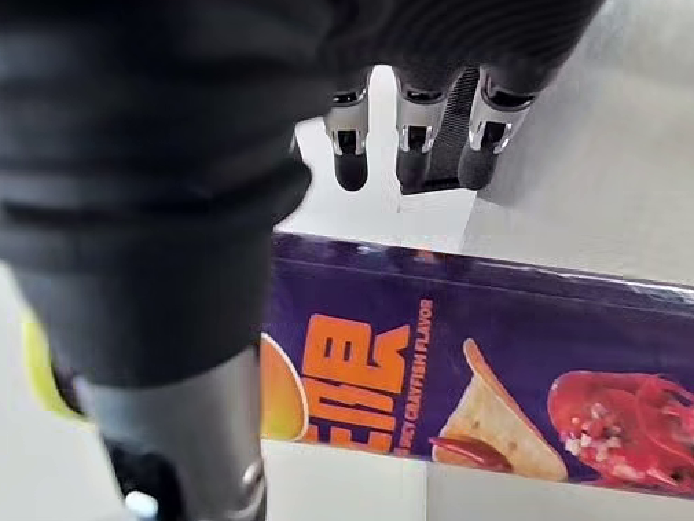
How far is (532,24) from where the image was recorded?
0.240 ft

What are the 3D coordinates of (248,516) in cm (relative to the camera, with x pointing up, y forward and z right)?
(-4.8, 7.7, -1.9)

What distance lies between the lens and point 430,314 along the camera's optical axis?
0.330 ft

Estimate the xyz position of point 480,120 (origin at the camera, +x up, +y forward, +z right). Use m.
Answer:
(0.051, 0.151, 0.048)

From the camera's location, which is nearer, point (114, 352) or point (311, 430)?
point (114, 352)

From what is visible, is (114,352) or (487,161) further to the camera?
(487,161)

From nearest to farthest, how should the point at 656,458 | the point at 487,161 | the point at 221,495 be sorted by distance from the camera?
the point at 221,495 < the point at 656,458 < the point at 487,161

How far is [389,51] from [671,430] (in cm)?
10.5

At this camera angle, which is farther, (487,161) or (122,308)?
(487,161)

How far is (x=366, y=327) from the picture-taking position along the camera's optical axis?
10.0 centimetres

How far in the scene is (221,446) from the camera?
68mm

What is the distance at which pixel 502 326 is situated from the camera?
0.100 meters

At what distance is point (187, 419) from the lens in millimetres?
63

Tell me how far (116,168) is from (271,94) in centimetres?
1.9

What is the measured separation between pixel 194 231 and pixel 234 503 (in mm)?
52

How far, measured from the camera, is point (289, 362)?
3.99 inches

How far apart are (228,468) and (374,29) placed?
7.5 centimetres

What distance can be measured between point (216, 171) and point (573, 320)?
0.090m

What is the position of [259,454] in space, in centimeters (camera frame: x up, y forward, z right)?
(-3.6, 7.7, -1.6)

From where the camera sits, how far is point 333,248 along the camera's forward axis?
0.107m

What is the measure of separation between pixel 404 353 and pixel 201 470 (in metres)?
0.051

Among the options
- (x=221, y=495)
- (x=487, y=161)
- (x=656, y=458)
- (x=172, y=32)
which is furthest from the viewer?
(x=487, y=161)

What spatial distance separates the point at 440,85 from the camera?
132mm
